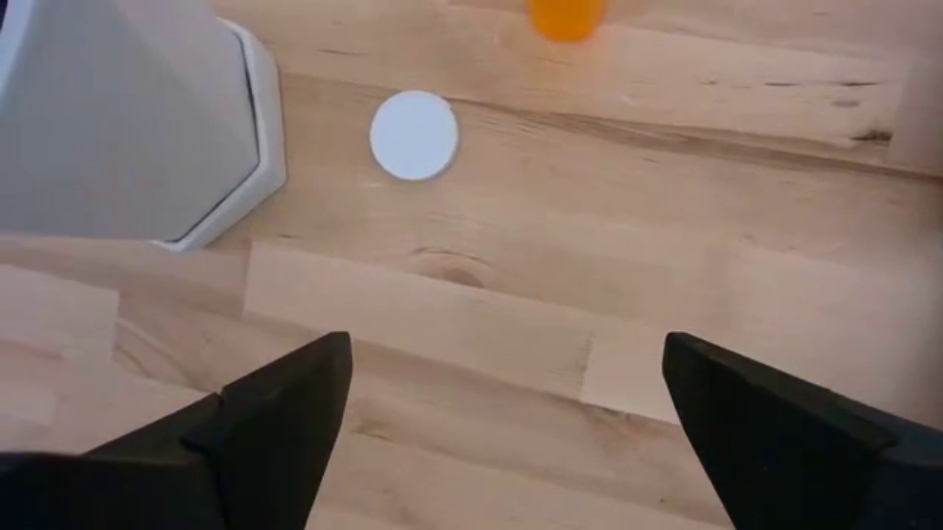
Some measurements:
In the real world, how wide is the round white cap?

4.6 centimetres.

